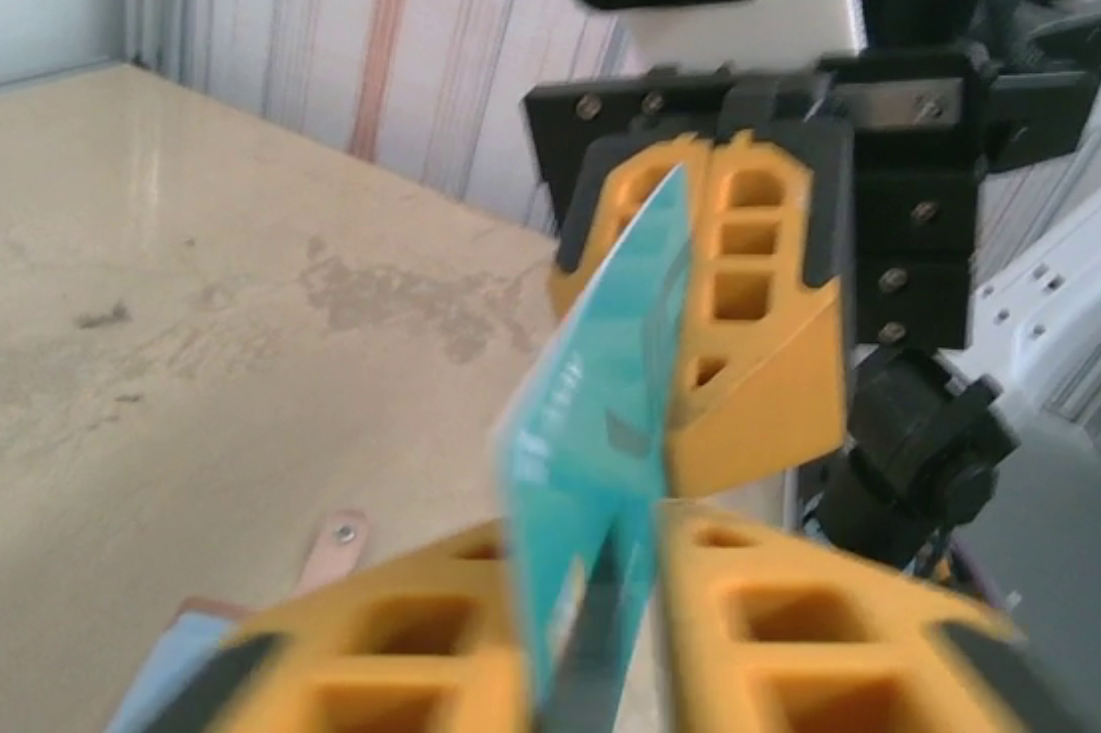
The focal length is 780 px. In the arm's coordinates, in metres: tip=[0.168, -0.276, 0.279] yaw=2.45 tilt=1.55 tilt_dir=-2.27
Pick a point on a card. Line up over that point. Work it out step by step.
Card: pixel (601, 438)
Spot straight below the gripper: below the image
Gap right in the image ≈ -0.005 m
Gap up in the image ≈ -0.003 m
Image right, in the arm's axes = (cos(yaw), sin(yaw)) = (cos(2.45), sin(2.45)) = (-0.770, 0.638)
Image up, in the arm's axes = (-sin(yaw), cos(yaw)) = (-0.638, -0.770)
Move = gap right · image right + gap up · image up = -0.005 · (-0.770, 0.638) + (-0.003) · (-0.638, -0.770) = (0.006, -0.001) m
Goal = tip + move = (0.168, -0.276) + (0.006, -0.001) = (0.174, -0.277) m
Distance to move = √(0.006² + (-0.001)²) = 0.006 m
Lined up before moving (within 0.02 m)? 0.006 < 0.02, so yes
